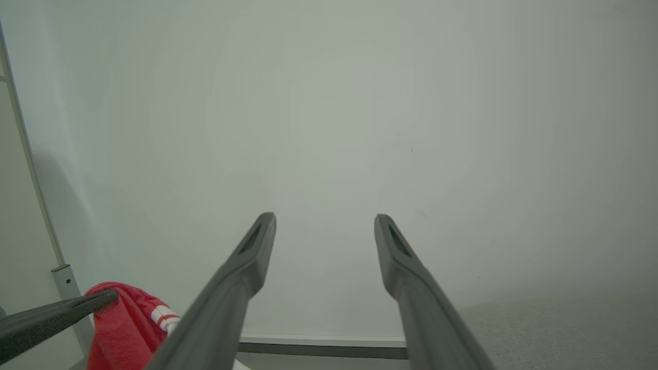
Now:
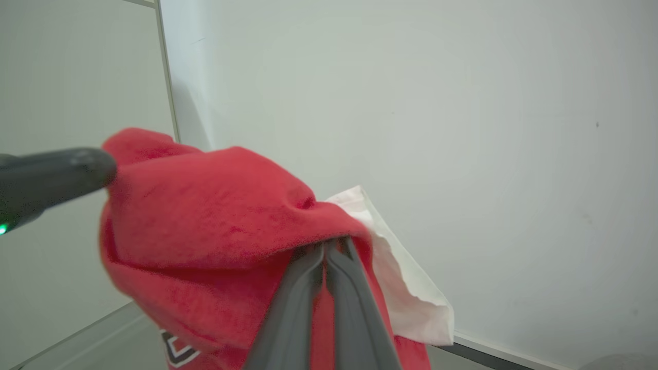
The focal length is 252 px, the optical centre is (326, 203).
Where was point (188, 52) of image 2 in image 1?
[51, 119]
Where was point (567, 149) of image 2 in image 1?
[395, 177]
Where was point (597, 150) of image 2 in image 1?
[413, 174]
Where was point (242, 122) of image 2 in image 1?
[122, 185]
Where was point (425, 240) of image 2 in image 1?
[319, 266]
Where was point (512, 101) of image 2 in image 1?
[352, 147]
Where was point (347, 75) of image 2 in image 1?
[223, 135]
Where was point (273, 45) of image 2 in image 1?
[146, 111]
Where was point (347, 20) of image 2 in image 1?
[214, 90]
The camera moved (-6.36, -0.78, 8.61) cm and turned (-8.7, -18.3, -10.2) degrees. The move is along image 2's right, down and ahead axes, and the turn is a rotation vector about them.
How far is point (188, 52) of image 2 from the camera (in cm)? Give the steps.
Same point in image 1: (51, 119)
Lens distortion: too large to triangulate
Estimated depth ≈ 86.3 cm
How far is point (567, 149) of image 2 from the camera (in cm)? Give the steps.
Same point in image 1: (395, 177)
Lens distortion: too large to triangulate
Estimated depth ≈ 43.1 cm
